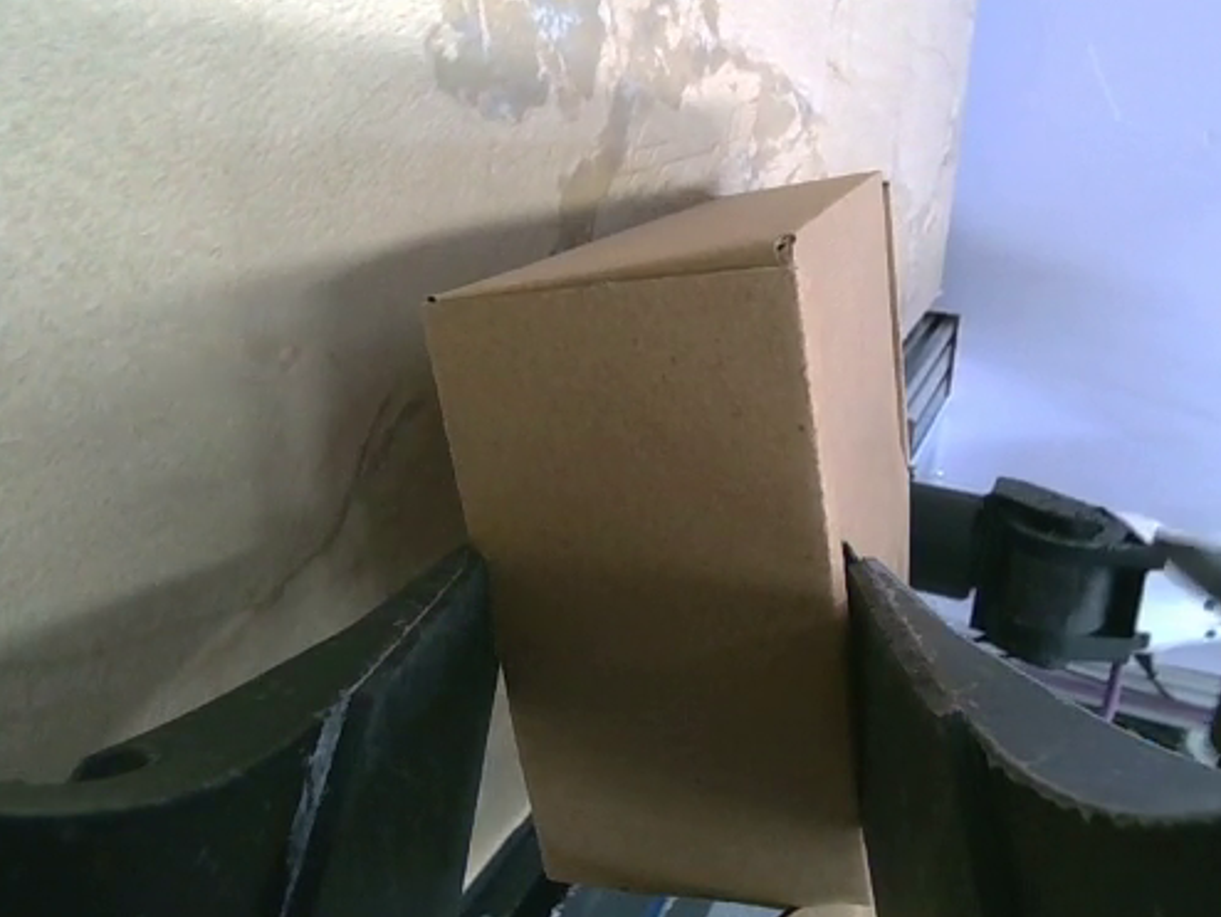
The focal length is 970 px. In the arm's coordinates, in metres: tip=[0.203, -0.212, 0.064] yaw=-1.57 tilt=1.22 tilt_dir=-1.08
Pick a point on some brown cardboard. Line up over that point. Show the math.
Brown cardboard: at (673, 391)
Where the gripper would land: (369, 495)
Gap right in the picture ≈ -0.015 m (measured parallel to the ground, though from here the point appears right of the landing spot)
Gap up in the picture ≈ 0.035 m
Picture right, in the arm's axes = (cos(yaw), sin(yaw)) = (cos(-1.57), sin(-1.57)) = (0.001, -1.000)
Picture up, in the arm's axes = (-sin(yaw), cos(yaw)) = (1.000, 0.001)
Move = gap right × picture right + gap up × picture up = -0.015 × (0.001, -1.000) + 0.035 × (1.000, 0.001) = (0.035, 0.015) m
Goal = tip + move = (0.203, -0.212) + (0.035, 0.015) = (0.238, -0.197) m
Distance to move = √(0.035² + 0.015²) = 0.038 m
Lined up before the move (within 0.02 m)? 0.038 ≥ 0.02, so no
